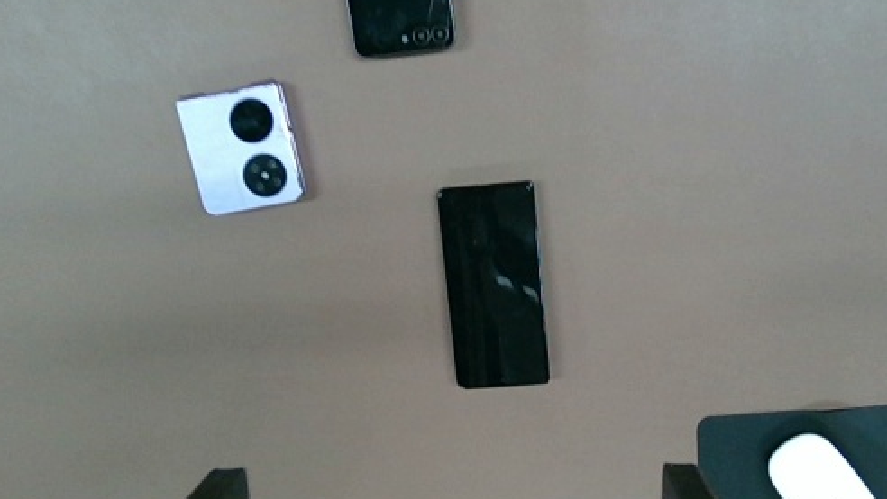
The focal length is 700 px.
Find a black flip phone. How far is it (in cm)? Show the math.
Pixel: (491, 251)
Opposite edges: (485, 186), (505, 387)
Size in pixels = sqrt((505 - 485)**2 + (387 - 186)**2) = 202 px
Physical size ~ 15.8 cm
Depth = focal length * physical size / size in pixels = 700 * 15.8 / 202 = 54.8 cm
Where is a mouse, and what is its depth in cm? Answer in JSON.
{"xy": [815, 481], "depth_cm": 53.9}
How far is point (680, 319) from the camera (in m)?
0.537
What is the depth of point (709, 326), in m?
0.538
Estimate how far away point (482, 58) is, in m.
0.500
